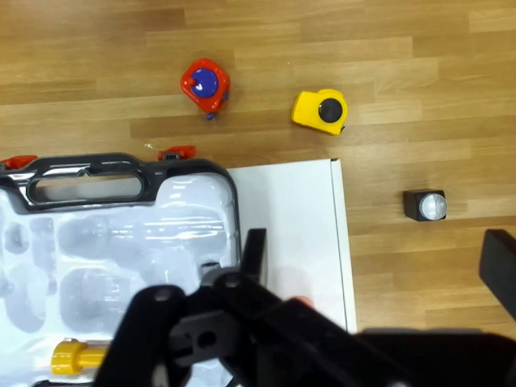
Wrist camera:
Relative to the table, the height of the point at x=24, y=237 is 15.4 centimeters.
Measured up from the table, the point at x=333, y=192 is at 9.9 centimeters.
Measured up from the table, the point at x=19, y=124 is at 0.0 centimeters.
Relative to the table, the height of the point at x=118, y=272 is 14.3 centimeters.
